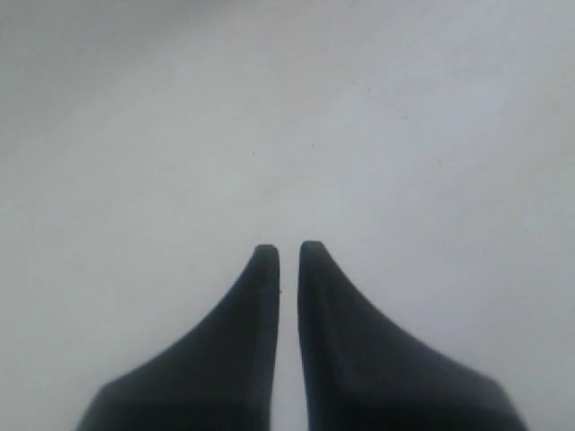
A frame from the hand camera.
Operator: Please report the distance between the lens and the surface at (525, 410). Report lengths in m. A rough figure will do. Answer in JSON.
Robot: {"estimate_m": 0.36}
Operator: How far into the scene is the surface at (297, 202), counting from the camera, in m? A rough figure will do. Answer in JSON.
Robot: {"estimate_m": 0.39}
Operator: Give me the range from the camera to the surface at (207, 170). Report lengths in m. A rough figure will do. Answer in JSON.
Robot: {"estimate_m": 0.40}
Operator: How far is the surface at (390, 310) from where the picture was taken, in m? A rough figure will do. Answer in JSON.
Robot: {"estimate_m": 0.37}
Operator: So how far away from us is the surface at (388, 282) in this picture, in m? A rough figure will do. Answer in JSON.
Robot: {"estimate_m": 0.38}
Operator: depth from camera for the surface at (388, 190)
Report lengths in m. A rough figure will do. Answer in JSON.
Robot: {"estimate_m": 0.38}
